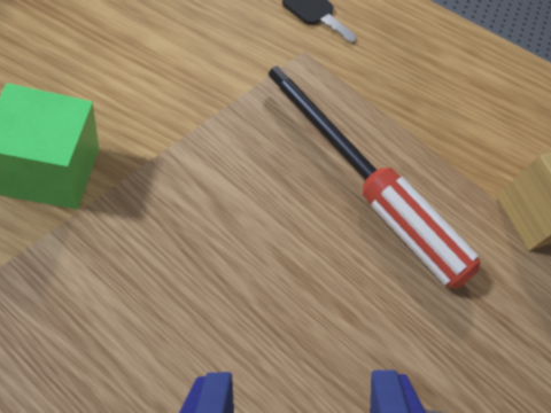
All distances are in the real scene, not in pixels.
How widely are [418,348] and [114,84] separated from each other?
0.603 ft

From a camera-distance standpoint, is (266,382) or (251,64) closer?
(266,382)

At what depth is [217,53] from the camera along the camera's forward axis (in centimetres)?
28.0

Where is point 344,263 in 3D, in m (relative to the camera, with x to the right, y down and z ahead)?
(0.031, 0.025, 0.231)

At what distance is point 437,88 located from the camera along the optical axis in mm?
301

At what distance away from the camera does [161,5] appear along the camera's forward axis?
0.948ft

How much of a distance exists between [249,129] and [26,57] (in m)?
0.107

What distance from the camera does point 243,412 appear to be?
0.192 meters

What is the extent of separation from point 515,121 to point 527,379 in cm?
15.2

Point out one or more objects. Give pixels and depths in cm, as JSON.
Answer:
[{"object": "screwdriver", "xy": [394, 199], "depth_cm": 23.1}, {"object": "cube", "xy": [39, 146], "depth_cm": 19.5}, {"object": "key", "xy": [317, 15], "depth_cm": 30.7}]

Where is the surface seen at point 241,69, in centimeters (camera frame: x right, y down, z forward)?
(-1.8, -7.2, 27.7)

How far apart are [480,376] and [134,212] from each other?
0.160m

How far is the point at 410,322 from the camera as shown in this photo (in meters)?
0.223

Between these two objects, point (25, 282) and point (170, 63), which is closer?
point (25, 282)

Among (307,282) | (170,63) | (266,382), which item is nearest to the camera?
(266,382)

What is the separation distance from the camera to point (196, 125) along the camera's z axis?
0.831 ft

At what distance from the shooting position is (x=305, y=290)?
0.221m

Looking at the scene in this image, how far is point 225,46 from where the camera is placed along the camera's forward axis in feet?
0.930
